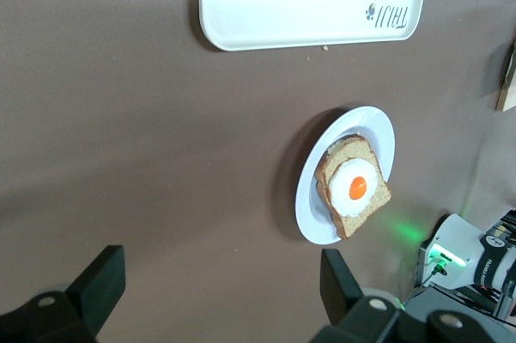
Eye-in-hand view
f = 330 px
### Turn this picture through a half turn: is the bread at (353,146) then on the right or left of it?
left

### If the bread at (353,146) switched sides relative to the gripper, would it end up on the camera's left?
yes

